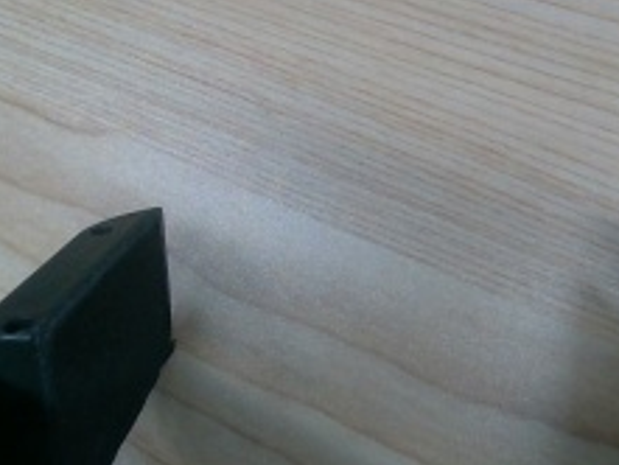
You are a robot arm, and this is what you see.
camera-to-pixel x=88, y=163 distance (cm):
12.0
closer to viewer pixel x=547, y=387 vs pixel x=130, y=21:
pixel x=547, y=387
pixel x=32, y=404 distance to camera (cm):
6.3
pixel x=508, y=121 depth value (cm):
12.0
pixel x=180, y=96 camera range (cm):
12.7
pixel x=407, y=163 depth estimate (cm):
11.7
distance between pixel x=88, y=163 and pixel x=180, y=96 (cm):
2.3
